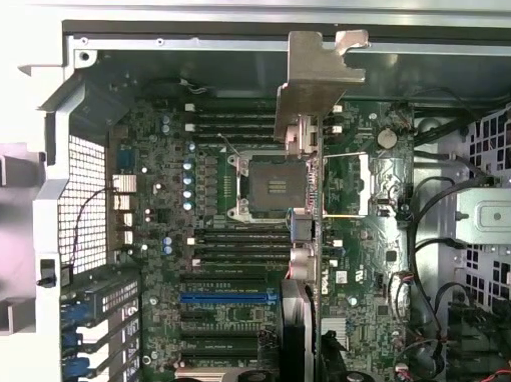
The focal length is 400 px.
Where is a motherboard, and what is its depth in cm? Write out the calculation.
Position in the image: (219, 198)
Opposite edges: (125, 244), (404, 236)
Size in the image = sqrt((404 - 125)^2 + (244 - 236)^2) = 279 px
Actual size ≈ 28.9 cm
Distance from the camera = focal length * actual size / size in the image = 400 * 28.9 / 279 = 41.4 cm
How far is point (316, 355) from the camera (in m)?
0.134
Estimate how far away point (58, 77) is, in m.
0.260
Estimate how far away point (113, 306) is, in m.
0.344
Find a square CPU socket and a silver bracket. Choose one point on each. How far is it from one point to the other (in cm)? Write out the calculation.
Square CPU socket: pixel (276, 183), depth ≈ 41.0 cm
Silver bracket: pixel (492, 215), depth ≈ 33.7 cm
Difference across the image ≈ 19.0 cm
Depth difference = 41.0 - 33.7 = 7.3 cm
Total distance = sqrt(difference across the image^2 + depth difference^2) = sqrt(19.0^2 + 7.3^2) = 20.4 cm
